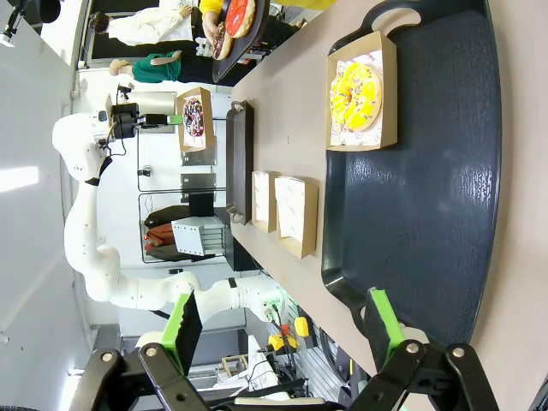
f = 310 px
Prompt: How much distance separates the camera from the surface at (529, 315) (millimetres)? Use a full sentence.
Response: Along the camera's viewing axis, the surface at (529, 315) is 194 mm out.

Prompt: In this picture, how far from the camera is the boxed yellow donut at (355, 95) (millimetres)? Use a full sentence.
Response: In this image, the depth of the boxed yellow donut at (355, 95) is roughly 369 mm.

Prompt: Work out how far the black tray at (445, 171) is from the camera's viewpoint. (in millimetres) Use a full sentence.
Response: The distance between the camera and the black tray at (445, 171) comes out to 286 mm.

Prompt: What's nearer the camera in this picture, the surface at (57, 105) or the surface at (503, 394)? Use a full sentence.
Response: Between the surface at (503, 394) and the surface at (57, 105), the nearer to the camera turns out to be the surface at (503, 394).

Prompt: Tell me the distance from the viewpoint to the surface at (253, 365). (in millimetres) Use a full sentence.
Response: From where the picture was taken, the surface at (253, 365) is about 1279 mm away.

Prompt: Which of the two, the surface at (523, 238) or the surface at (355, 217), is further from the camera? Use a full sentence.
Response: Given the surface at (523, 238) and the surface at (355, 217), the farther one from the lens is the surface at (355, 217).

Prompt: What is the direct line distance between the surface at (529, 315) and the boxed yellow donut at (355, 95) (millimetres)? Use a full sentence.
Response: The boxed yellow donut at (355, 95) lies at a distance from the surface at (529, 315) of about 319 mm.

Prompt: What depth does the camera see the surface at (36, 92) at (millimetres)? Use a full sentence.
Response: Relative to the camera, the surface at (36, 92) sits at a depth of 2379 mm.

